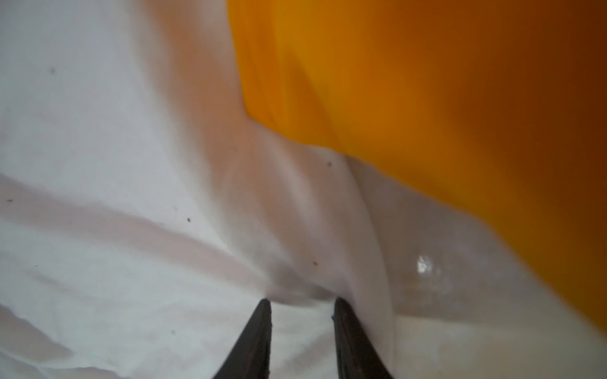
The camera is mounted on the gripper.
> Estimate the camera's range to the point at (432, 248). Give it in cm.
8.1
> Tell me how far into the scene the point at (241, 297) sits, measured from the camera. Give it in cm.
10.8
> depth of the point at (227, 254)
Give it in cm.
9.9
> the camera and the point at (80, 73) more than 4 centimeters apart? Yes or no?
Yes.
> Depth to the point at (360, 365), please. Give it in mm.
60
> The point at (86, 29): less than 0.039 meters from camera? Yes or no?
No.
